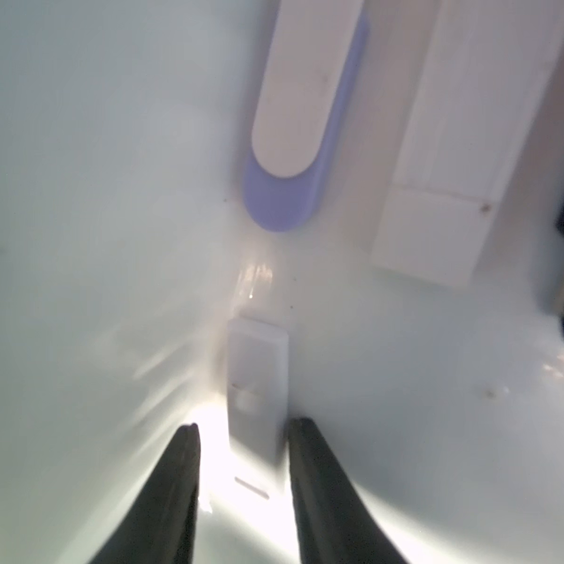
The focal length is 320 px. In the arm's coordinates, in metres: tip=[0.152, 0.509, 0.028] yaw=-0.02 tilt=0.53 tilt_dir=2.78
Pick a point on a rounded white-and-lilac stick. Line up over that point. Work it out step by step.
Rounded white-and-lilac stick: at (299, 122)
Spot straight below the gripper: (239, 448)
Gap right in the image: about 0.011 m
Gap up in the image: about 0.085 m
Image right, in the arm's axes = (cos(yaw), sin(yaw)) = (cos(-0.02), sin(-0.02)) = (1.000, -0.020)
Image up, in the arm's axes = (-sin(yaw), cos(yaw)) = (0.020, 1.000)
Move = gap right * image right + gap up * image up = 0.011 * (1.000, -0.020) + 0.085 * (0.020, 1.000) = (0.013, 0.085) m
Target = tip + move = (0.152, 0.509) + (0.013, 0.085) = (0.165, 0.594) m
Length of the move = sqrt(0.013^2 + 0.085^2) = 0.086 m
Lined up before moving (within 0.02 m)? 0.086 >= 0.02, so no
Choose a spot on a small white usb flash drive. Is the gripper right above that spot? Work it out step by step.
Small white usb flash drive: at (257, 391)
Spot straight below the gripper: (239, 448)
Gap right in the image: about 0.005 m
Gap up in the image: about 0.020 m
Image right, in the arm's axes = (cos(yaw), sin(yaw)) = (cos(-0.02), sin(-0.02)) = (1.000, -0.020)
Image up, in the arm's axes = (-sin(yaw), cos(yaw)) = (0.020, 1.000)
Move = gap right * image right + gap up * image up = 0.005 * (1.000, -0.020) + 0.020 * (0.020, 1.000) = (0.005, 0.020) m
Target = tip + move = (0.152, 0.509) + (0.005, 0.020) = (0.157, 0.529) m
Length of the move = sqrt(0.005^2 + 0.020^2) = 0.021 m
Lined up (within 0.02 m)? 0.021 >= 0.02, so no
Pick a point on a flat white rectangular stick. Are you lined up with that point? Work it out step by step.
Flat white rectangular stick: at (445, 146)
Spot straight below the gripper: (239, 448)
Gap right in the image: about 0.039 m
Gap up in the image: about 0.080 m
Image right, in the arm's axes = (cos(yaw), sin(yaw)) = (cos(-0.02), sin(-0.02)) = (1.000, -0.020)
Image up, in the arm's axes = (-sin(yaw), cos(yaw)) = (0.020, 1.000)
Move = gap right * image right + gap up * image up = 0.039 * (1.000, -0.020) + 0.080 * (0.020, 1.000) = (0.041, 0.079) m
Target = tip + move = (0.152, 0.509) + (0.041, 0.079) = (0.193, 0.588) m
Length of the move = sqrt(0.041^2 + 0.079^2) = 0.089 m
Lined up (within 0.02 m)? 0.089 >= 0.02, so no
